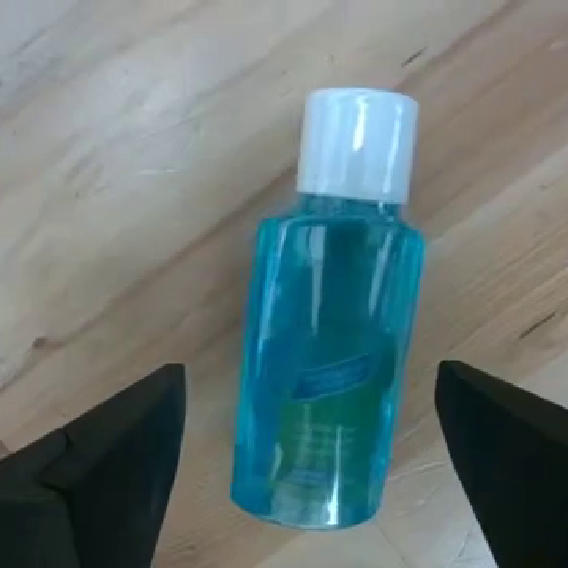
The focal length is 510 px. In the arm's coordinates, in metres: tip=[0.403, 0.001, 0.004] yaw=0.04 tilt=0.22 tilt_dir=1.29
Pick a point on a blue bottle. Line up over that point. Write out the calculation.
Blue bottle: pixel (325, 347)
Spot straight below the gripper: (318, 377)
Offset right in the picture ≈ -0.001 m
Offset up in the picture ≈ 0.009 m
Picture right, in the arm's axes = (cos(yaw), sin(yaw)) = (cos(0.04), sin(0.04)) = (0.999, 0.040)
Picture up, in the arm's axes = (-sin(yaw), cos(yaw)) = (-0.040, 0.999)
Move = offset right × picture right + offset up × picture up = -0.001 × (0.999, 0.040) + 0.009 × (-0.040, 0.999) = (-0.001, 0.009) m
New position = tip + move = (0.403, 0.001) + (-0.001, 0.009) = (0.402, 0.010) m
Length of the move = √((-0.001)² + 0.009²) = 0.009 m
Lined up already (within 0.02 m)? 0.009 < 0.02, so yes
